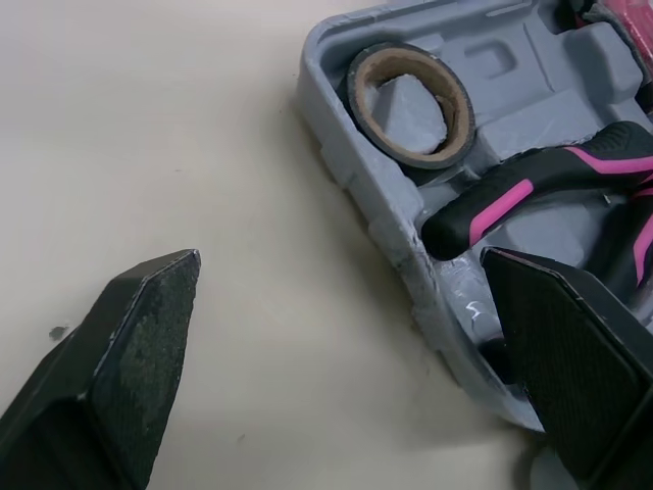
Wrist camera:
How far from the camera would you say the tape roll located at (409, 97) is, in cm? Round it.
11
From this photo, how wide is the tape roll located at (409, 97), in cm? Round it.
4
